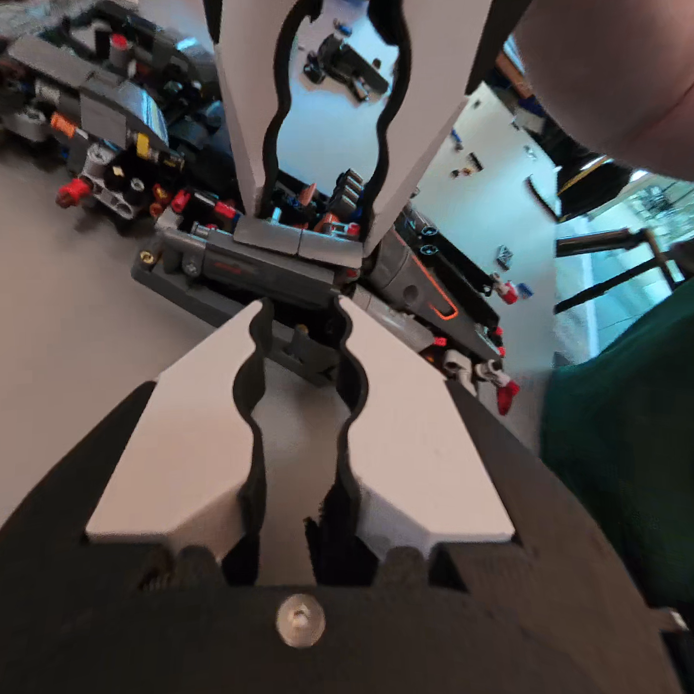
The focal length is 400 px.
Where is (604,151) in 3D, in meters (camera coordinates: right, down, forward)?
(0.194, -0.151, 0.332)

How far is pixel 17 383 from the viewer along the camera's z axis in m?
0.117

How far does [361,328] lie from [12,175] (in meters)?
0.150

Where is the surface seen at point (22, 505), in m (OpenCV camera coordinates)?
(-0.054, 0.026, 0.061)

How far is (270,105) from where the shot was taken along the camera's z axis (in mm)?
127

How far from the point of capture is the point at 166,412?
0.081 meters

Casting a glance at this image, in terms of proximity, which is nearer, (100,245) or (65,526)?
(65,526)

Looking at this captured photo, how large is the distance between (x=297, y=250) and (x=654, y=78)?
0.270 m

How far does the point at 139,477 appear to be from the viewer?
0.067 meters

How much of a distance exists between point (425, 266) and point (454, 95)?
0.245 feet

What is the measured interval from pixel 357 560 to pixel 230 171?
0.542ft

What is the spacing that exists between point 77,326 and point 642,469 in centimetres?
28.3

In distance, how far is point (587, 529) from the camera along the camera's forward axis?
0.068 metres

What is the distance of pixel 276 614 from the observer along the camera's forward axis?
5.0 cm

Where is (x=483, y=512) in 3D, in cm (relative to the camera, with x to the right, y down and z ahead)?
(2.1, 2.7, 6.9)

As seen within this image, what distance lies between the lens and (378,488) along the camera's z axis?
0.232 feet

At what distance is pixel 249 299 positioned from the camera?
0.162m

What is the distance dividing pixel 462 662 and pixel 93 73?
0.185 meters

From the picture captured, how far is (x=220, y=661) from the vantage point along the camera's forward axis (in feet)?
0.146
